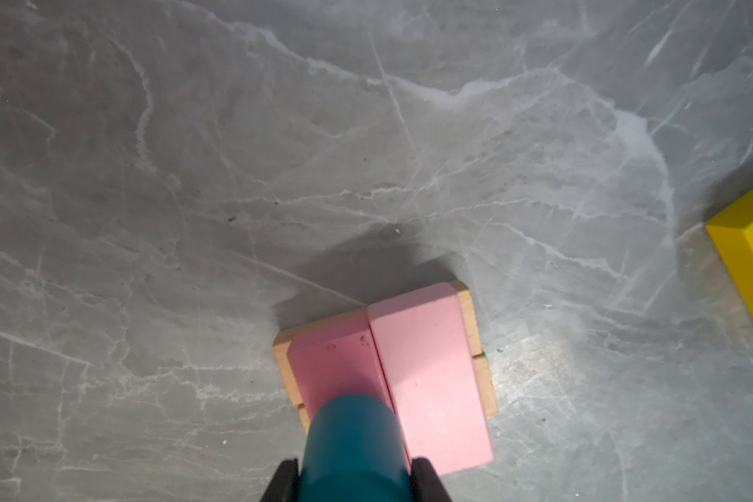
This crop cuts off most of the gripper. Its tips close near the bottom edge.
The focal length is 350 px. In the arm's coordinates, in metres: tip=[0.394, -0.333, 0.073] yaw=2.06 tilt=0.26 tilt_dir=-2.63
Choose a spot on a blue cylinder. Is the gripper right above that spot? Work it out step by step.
Blue cylinder: at (354, 488)
Going straight down, the gripper lands at: (351, 482)
Offset right in the picture ≈ 0.001 m
Offset up in the picture ≈ 0.008 m
Picture right, in the arm's axes = (cos(yaw), sin(yaw)) = (cos(2.06), sin(2.06)) = (-0.470, 0.883)
Picture up, in the arm's axes = (-sin(yaw), cos(yaw)) = (-0.883, -0.470)
Move = offset right · picture right + offset up · picture up = 0.001 · (-0.470, 0.883) + 0.008 · (-0.883, -0.470) = (-0.008, -0.003) m
Goal = tip + move = (0.394, -0.333) + (-0.008, -0.003) = (0.386, -0.336) m
Length of the move = √((-0.008)² + (-0.003)²) = 0.009 m
Lined up (within 0.02 m)? 0.009 < 0.02, so yes
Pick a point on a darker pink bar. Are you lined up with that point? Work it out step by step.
Darker pink bar: at (334, 360)
Going straight down, the gripper lands at: (351, 482)
Offset right in the picture ≈ -0.005 m
Offset up in the picture ≈ 0.021 m
Picture right, in the arm's axes = (cos(yaw), sin(yaw)) = (cos(2.06), sin(2.06)) = (-0.470, 0.883)
Picture up, in the arm's axes = (-sin(yaw), cos(yaw)) = (-0.883, -0.470)
Move = offset right · picture right + offset up · picture up = -0.005 · (-0.470, 0.883) + 0.021 · (-0.883, -0.470) = (-0.016, -0.014) m
Goal = tip + move = (0.394, -0.333) + (-0.016, -0.014) = (0.378, -0.347) m
Length of the move = √((-0.016)² + (-0.014)²) = 0.021 m
Lined up (within 0.02 m)? 0.021 ≥ 0.02, so no
